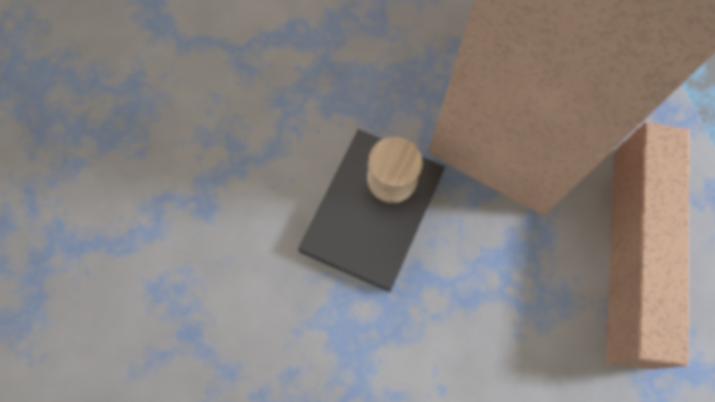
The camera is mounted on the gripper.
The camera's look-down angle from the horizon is 71 deg.
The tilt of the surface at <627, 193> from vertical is 0 deg.
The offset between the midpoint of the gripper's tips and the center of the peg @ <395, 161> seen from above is 12 cm.
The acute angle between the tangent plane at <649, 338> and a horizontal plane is 2 deg.
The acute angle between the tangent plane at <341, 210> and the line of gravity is 90 deg.
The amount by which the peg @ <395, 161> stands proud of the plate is 2 cm.
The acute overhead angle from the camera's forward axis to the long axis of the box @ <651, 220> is 7 deg.
